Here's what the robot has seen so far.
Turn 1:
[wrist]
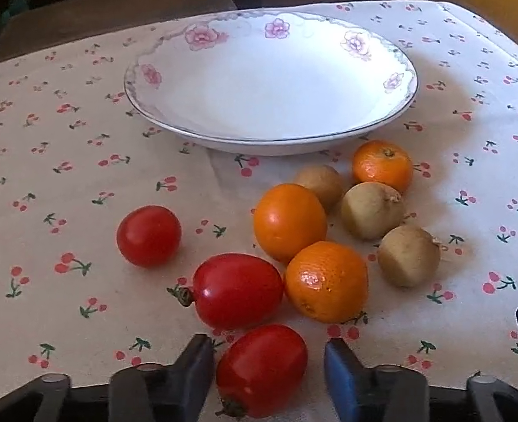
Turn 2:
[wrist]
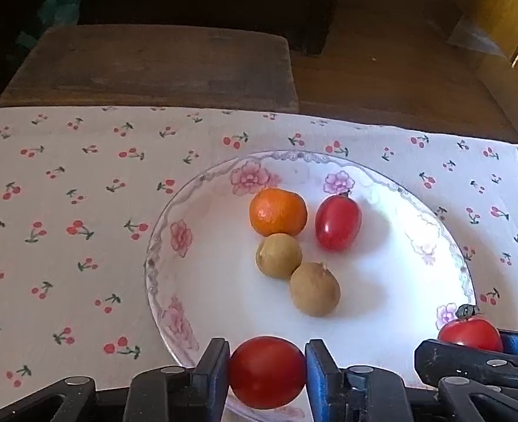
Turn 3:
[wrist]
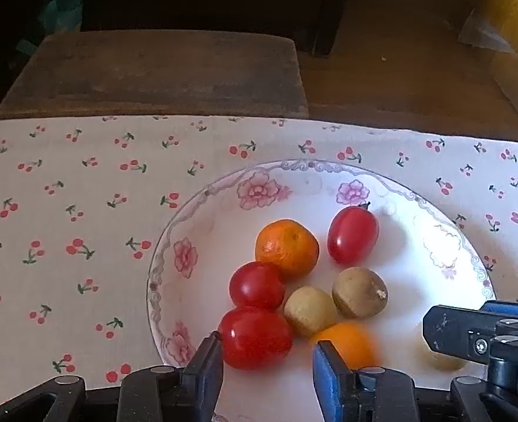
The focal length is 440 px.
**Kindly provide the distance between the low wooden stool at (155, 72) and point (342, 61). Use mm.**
The distance is about 647 millimetres.

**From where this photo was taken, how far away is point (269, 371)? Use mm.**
Roughly 203 millimetres from the viewpoint.

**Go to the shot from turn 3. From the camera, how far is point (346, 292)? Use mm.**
217 millimetres, roughly.

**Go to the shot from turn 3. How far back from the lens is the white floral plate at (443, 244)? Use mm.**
247 millimetres.

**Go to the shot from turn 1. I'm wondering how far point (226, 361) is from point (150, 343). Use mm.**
42 millimetres

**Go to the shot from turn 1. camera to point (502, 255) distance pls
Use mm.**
I'd estimate 199 millimetres.

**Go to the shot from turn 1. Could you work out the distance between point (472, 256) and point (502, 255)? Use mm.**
I get 18 millimetres.

